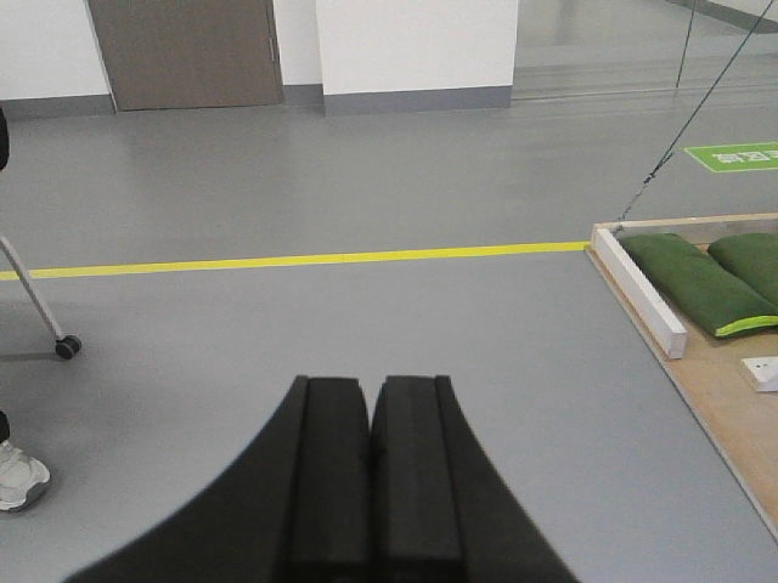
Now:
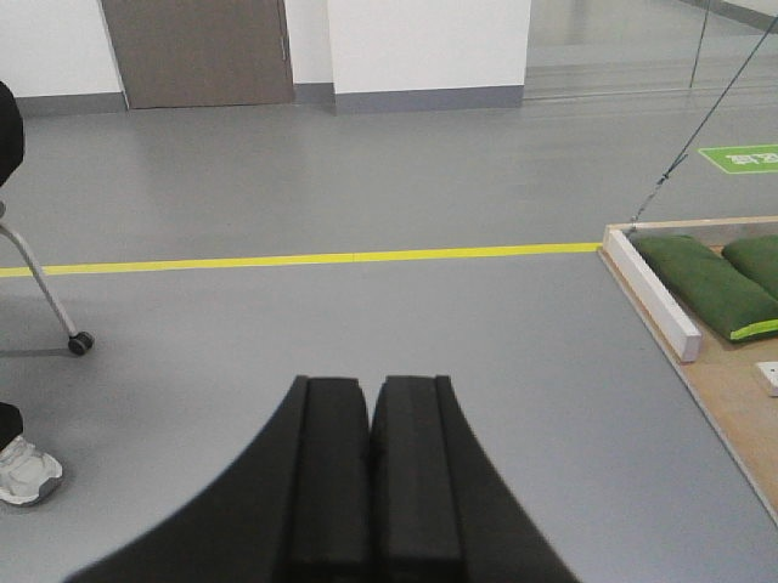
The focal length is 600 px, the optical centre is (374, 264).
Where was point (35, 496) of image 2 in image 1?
[22, 501]
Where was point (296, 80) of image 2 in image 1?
[285, 82]
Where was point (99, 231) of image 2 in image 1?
[87, 234]
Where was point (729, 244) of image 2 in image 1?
[715, 242]
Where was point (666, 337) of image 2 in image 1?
[653, 334]
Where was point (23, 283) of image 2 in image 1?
[9, 287]
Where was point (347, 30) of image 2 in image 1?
[335, 32]
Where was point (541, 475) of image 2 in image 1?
[530, 473]
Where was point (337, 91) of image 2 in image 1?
[326, 92]
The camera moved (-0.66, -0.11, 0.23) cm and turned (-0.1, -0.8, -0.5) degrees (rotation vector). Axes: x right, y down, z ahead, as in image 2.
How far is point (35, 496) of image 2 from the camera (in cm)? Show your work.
In image 1: (22, 501)
Lens distortion: small
Without the rotation = (22, 501) rotated by (0.1, 0.8, 0.5) degrees = (31, 495)
Disparity in x = 31 - 35 = -4 px, too small to triangulate
Depth ~ 115.1 cm
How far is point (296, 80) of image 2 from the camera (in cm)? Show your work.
In image 1: (285, 82)
Lens distortion: small
Without the rotation = (285, 82) rotated by (0.1, 0.8, 0.5) degrees = (295, 80)
Disparity in x = 295 - 296 = -1 px, too small to triangulate
Depth ~ 330.6 cm
